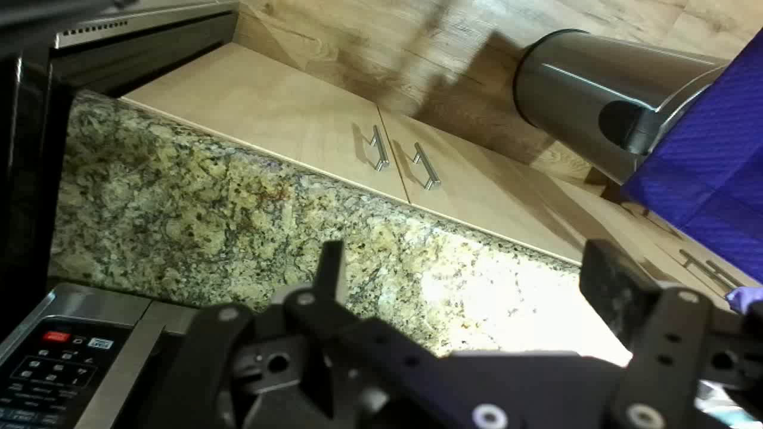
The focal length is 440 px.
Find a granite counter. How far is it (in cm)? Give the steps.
Location: (250, 202)
Edge pixels: (61, 181), (572, 298)
Size in pixels = sqrt((572 - 61)**2 + (298 - 181)**2) = 524 px
Actual size ~ 65.3 cm
Distance = focal length * actual size / size in pixels = 440 * 65.3 / 524 = 54.8 cm
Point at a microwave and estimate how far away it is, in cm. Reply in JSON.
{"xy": [108, 307], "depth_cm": 48.7}
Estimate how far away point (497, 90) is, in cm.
134.2
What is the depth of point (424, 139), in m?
1.06
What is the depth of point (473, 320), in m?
0.62
